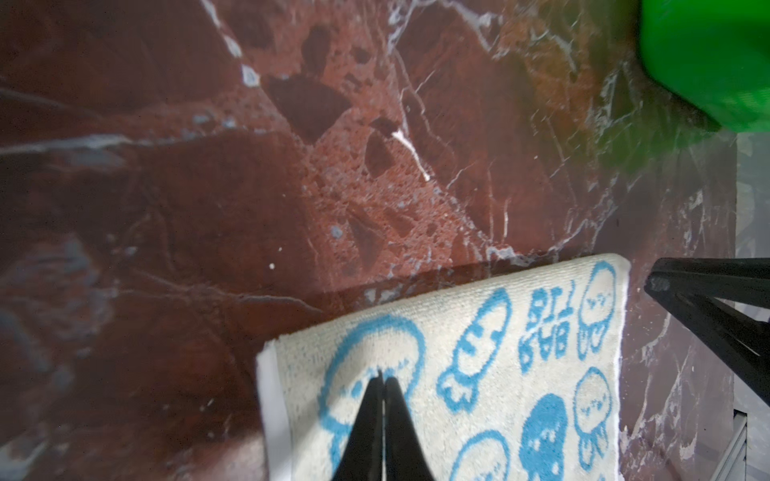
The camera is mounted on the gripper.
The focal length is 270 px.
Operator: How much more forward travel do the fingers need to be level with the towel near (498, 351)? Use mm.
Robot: 45
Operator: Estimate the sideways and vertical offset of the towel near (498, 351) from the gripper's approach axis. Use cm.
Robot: right by 6.5, down by 3.1
